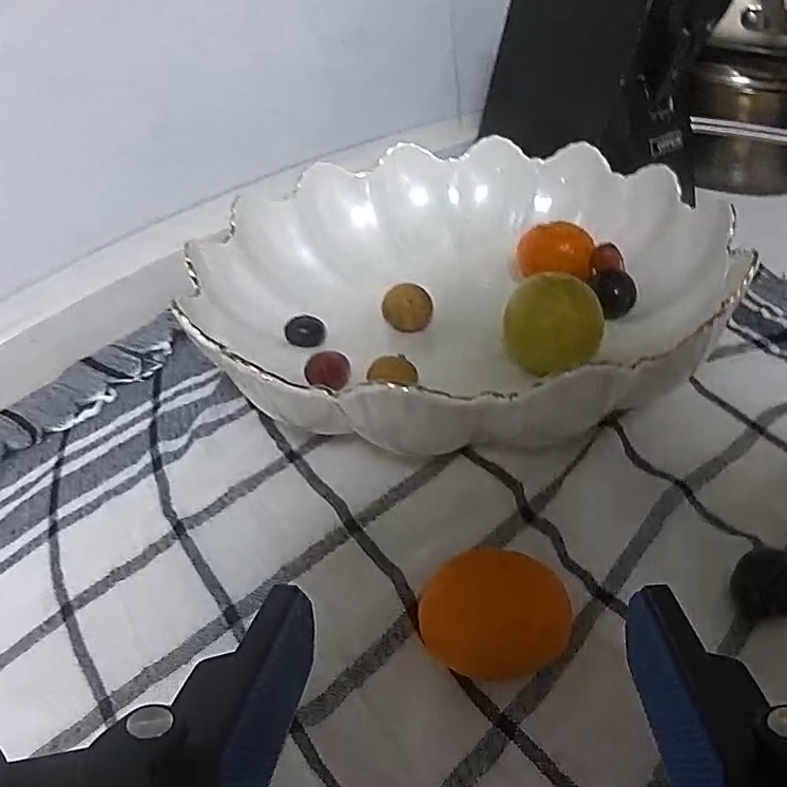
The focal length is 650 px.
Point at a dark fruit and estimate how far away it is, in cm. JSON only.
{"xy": [770, 582], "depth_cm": 19.9}
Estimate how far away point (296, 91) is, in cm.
39.7
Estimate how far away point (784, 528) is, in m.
0.239
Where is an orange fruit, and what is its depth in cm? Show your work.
Position in the image: (554, 250)
Endpoints: (516, 248), (595, 252)
Apparent span = √((595 - 516)² + (252 - 248)²) = 79 px
Actual span ≈ 4.5 cm
Depth = focal length × actual span / apparent span = 650 × 4.5 / 79 = 37.0 cm
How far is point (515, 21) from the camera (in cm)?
38.7
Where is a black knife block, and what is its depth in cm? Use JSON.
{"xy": [589, 42], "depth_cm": 35.7}
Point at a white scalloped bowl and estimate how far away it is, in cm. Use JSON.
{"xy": [372, 211], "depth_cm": 40.6}
